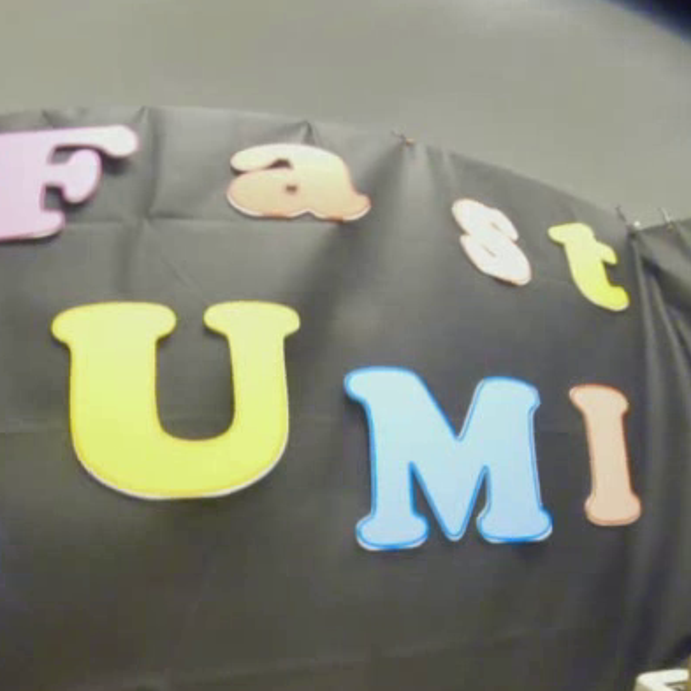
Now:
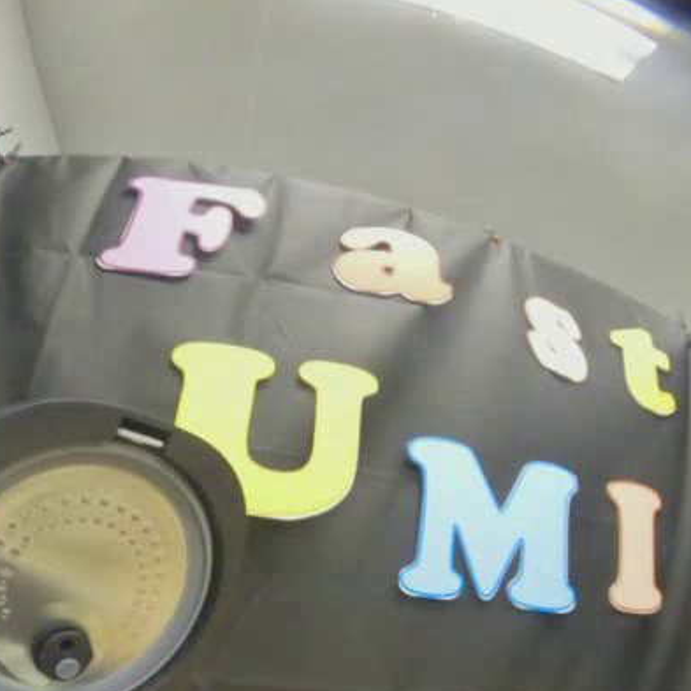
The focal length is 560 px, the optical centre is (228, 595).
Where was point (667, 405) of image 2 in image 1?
[619, 300]
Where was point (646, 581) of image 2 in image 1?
[622, 489]
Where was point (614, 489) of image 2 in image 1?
[577, 395]
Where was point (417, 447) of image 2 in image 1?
[356, 382]
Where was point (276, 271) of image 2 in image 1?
[162, 209]
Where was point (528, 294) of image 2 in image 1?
[453, 197]
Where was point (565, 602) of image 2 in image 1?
[540, 527]
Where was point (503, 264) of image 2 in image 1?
[421, 168]
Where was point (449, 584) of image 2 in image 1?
[413, 530]
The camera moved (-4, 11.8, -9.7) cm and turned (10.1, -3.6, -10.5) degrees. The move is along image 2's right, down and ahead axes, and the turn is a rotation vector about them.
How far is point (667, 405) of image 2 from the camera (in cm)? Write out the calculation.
Same point in image 1: (619, 300)
Lens distortion: too large to triangulate
Estimated depth ≈ 101.1 cm
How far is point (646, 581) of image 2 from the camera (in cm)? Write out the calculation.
Same point in image 1: (622, 489)
Lens distortion: too large to triangulate
Estimated depth ≈ 97.8 cm
